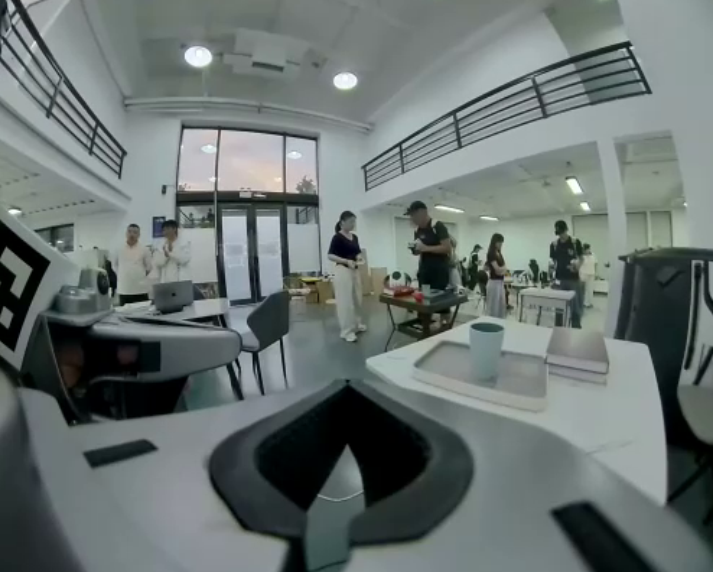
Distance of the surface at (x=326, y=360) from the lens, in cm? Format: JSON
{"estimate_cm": 227}

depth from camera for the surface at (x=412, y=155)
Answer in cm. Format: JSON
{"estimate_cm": 437}

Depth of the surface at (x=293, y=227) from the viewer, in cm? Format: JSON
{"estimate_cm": 555}

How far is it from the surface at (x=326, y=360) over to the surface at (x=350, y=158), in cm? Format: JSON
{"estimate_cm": 573}

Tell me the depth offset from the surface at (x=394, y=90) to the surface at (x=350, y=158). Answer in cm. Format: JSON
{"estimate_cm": 171}

